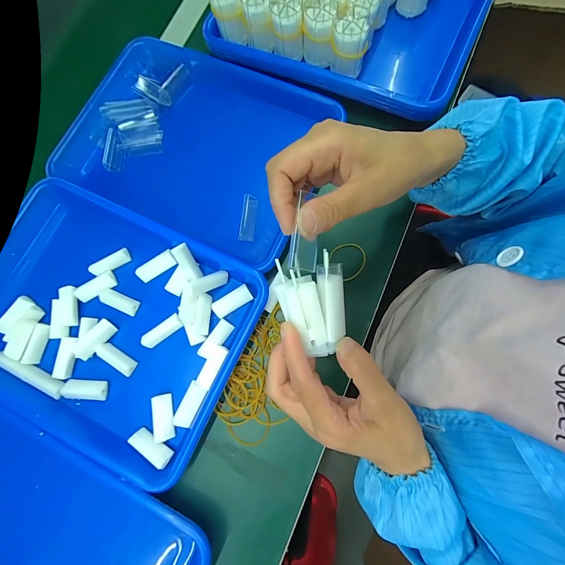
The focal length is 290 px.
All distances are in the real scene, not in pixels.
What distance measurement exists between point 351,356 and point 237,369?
0.528 ft

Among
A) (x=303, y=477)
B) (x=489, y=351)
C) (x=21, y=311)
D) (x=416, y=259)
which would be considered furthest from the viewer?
(x=416, y=259)

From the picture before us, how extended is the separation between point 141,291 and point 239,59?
1.077ft

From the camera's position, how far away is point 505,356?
0.209 meters

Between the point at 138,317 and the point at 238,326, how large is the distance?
0.400ft

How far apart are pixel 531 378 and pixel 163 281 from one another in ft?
1.155

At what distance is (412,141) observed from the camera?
19.3 centimetres

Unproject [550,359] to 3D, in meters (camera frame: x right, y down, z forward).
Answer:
(0.172, 0.049, 0.184)

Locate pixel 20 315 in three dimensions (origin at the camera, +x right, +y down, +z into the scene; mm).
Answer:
(-307, 38, 336)

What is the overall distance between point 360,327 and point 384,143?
217 mm

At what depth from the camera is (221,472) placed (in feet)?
1.003

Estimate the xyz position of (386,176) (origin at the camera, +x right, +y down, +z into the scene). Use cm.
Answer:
(6.7, -6.8, 18.4)

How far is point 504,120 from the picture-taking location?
236 millimetres

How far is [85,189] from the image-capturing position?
1.187 ft

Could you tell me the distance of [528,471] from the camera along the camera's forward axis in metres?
0.170

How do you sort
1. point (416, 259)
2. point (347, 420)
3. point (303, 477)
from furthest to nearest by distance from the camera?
1. point (416, 259)
2. point (303, 477)
3. point (347, 420)

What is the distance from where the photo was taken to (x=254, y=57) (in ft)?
1.220

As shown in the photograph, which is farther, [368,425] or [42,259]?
[42,259]

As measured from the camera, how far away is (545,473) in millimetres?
162

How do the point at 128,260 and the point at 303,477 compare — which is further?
the point at 128,260

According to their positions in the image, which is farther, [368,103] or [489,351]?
[368,103]

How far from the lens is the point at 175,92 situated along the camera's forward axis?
0.398m

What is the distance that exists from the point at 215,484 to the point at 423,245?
0.510 meters
